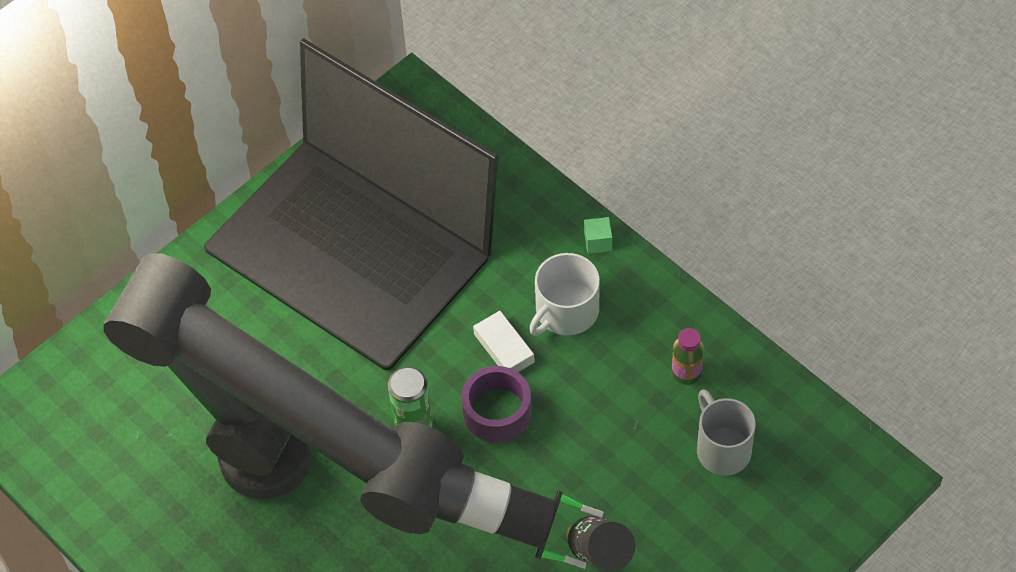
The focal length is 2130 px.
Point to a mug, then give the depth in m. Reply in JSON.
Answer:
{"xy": [724, 435], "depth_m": 2.952}

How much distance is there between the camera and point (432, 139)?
3.01 m

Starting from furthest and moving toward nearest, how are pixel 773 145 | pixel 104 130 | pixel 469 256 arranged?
pixel 773 145, pixel 469 256, pixel 104 130

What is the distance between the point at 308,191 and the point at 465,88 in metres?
1.19

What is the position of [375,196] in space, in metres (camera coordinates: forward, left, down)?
(3.174, 0.198, -0.134)

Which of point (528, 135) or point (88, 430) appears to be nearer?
point (88, 430)

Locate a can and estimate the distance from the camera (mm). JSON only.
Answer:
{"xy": [410, 397], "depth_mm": 2852}

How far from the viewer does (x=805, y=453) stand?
2.94m

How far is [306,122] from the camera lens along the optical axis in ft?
10.47

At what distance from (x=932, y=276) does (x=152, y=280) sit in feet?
6.12

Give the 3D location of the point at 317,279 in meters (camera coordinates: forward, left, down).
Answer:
(3.100, 0.278, -0.009)

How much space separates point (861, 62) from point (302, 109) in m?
1.55

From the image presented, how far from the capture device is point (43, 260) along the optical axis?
9.841 feet

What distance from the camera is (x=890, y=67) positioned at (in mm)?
4311

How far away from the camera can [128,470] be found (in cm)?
296.0

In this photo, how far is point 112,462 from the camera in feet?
9.73

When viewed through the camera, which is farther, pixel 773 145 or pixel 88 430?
pixel 773 145

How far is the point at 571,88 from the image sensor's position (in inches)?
169.71

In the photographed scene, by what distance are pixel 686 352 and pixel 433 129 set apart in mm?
472
